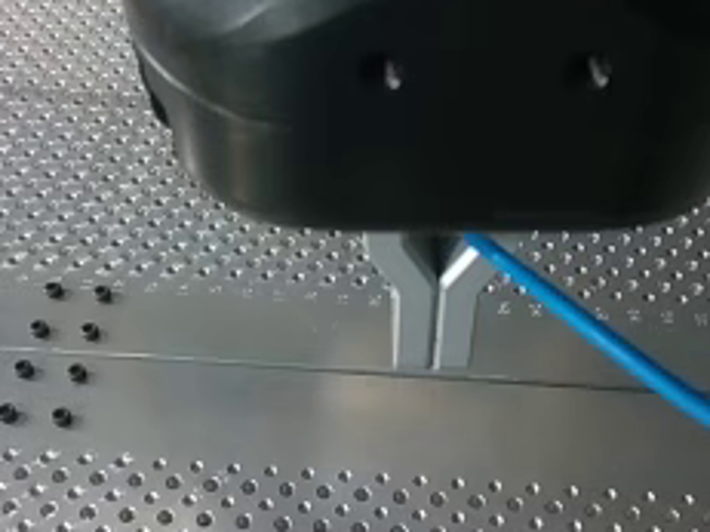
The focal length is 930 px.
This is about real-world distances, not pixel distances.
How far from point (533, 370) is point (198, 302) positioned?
0.206 meters

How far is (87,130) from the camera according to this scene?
2.236ft

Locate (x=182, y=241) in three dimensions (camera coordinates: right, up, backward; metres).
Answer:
(-0.112, 0.016, -0.608)

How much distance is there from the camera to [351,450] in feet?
1.654

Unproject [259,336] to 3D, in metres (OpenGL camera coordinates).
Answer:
(-0.057, -0.042, -0.557)

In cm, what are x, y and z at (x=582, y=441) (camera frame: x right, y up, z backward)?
(12.5, -9.7, -51.1)

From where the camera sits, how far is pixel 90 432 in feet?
1.673

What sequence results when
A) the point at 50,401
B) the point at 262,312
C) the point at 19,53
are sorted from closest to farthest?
the point at 50,401
the point at 262,312
the point at 19,53

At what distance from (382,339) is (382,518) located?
0.117 meters

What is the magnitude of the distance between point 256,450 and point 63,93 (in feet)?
1.148

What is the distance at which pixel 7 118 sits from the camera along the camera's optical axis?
0.689 meters

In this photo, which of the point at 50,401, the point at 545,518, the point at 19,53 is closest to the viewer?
the point at 545,518

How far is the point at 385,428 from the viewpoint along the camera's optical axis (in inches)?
20.26

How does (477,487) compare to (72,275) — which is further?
(72,275)

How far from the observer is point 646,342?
21.94 inches

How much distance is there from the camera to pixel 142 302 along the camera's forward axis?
573mm

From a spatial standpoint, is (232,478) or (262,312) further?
(262,312)

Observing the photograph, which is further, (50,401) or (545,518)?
(50,401)

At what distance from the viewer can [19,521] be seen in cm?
47.4

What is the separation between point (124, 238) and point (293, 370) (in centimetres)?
15.6

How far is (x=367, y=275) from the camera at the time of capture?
1.943 ft

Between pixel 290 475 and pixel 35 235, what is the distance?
24.7 cm

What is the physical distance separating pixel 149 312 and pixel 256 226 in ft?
0.315
